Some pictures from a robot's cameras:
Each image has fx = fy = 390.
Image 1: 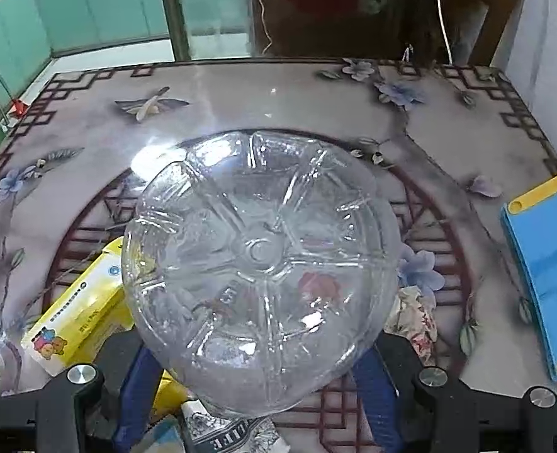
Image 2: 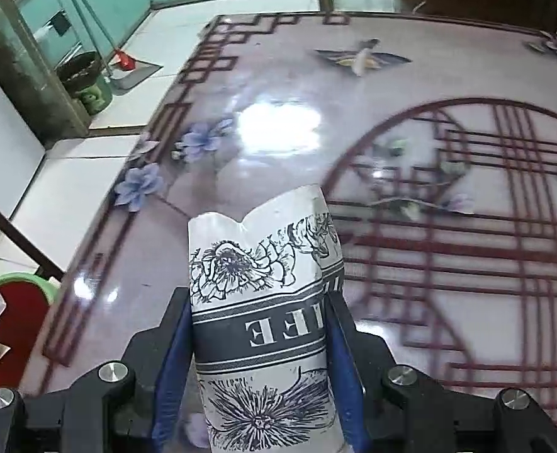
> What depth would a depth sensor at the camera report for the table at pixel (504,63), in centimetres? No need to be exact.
Roughly 44 cm
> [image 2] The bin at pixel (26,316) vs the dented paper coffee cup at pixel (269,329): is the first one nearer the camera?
No
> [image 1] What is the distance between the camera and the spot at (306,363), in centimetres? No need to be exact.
Roughly 8 cm
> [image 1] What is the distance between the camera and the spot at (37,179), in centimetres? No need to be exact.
Roughly 46 cm
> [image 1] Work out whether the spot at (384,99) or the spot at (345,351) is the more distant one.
The spot at (384,99)
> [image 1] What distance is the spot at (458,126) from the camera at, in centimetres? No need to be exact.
Roughly 50 cm
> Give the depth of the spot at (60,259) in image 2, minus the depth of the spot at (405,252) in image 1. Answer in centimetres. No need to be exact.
95 cm
